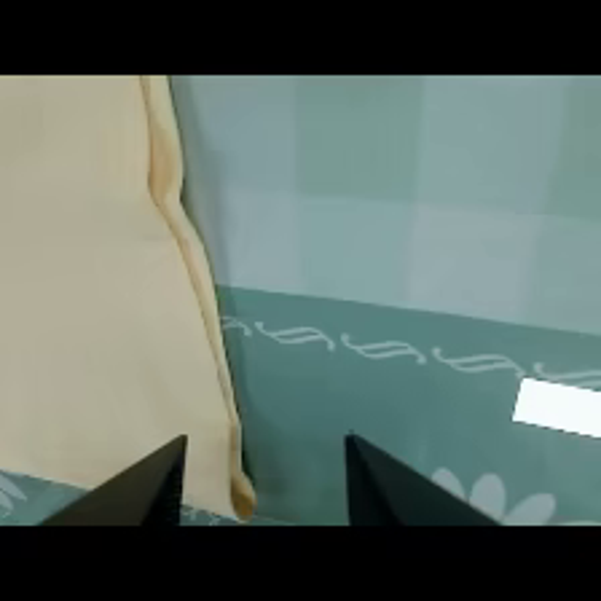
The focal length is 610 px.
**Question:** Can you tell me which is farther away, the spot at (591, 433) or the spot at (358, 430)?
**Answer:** The spot at (358, 430)

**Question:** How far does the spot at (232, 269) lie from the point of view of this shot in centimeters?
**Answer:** 25.8cm

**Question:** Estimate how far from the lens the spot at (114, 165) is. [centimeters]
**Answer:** 24.3cm

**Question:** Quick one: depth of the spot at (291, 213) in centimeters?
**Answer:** 23.5cm

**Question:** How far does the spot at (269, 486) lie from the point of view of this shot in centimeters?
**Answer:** 31.7cm

